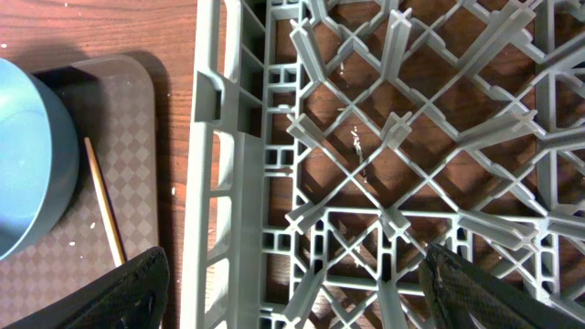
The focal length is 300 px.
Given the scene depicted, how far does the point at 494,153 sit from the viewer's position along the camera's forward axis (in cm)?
21.4

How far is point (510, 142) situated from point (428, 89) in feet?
0.23

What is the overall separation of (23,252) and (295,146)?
319mm

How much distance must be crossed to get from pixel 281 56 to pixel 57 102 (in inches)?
8.54

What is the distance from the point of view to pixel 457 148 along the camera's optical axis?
208 millimetres

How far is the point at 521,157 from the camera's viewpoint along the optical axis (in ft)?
0.69

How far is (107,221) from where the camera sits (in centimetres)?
28.8

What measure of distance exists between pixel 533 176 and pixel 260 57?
225 millimetres

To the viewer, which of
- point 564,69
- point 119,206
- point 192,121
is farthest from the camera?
point 119,206

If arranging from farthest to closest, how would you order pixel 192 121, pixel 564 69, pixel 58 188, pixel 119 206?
pixel 119 206, pixel 58 188, pixel 564 69, pixel 192 121

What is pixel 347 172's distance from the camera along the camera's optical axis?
0.22 meters

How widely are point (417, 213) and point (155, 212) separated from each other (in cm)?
22.7

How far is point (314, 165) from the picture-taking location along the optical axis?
0.24 m

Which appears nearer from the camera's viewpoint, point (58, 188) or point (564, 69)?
point (564, 69)

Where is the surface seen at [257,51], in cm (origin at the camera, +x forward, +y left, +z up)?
(25.3, 2.8, 9.5)

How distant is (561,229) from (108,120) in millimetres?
383

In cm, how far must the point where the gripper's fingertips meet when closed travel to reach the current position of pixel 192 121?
10.6

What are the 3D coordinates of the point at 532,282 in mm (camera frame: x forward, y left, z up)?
(189, -157, -77)

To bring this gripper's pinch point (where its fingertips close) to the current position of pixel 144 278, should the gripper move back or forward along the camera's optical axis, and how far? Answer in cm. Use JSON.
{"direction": "back", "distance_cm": 1.9}

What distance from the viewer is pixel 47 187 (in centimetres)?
25.1

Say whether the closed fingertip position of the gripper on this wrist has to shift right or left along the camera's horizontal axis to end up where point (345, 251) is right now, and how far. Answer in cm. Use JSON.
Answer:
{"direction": "right", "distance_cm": 4.1}

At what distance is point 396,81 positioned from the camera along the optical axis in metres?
0.22

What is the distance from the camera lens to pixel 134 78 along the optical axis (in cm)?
29.4

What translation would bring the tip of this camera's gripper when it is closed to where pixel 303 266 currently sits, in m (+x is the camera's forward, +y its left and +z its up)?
(0.135, -0.011, -0.045)

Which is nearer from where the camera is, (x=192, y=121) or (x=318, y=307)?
(x=192, y=121)

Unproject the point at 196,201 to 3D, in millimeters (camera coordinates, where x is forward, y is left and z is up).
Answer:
(162, 51, -21)
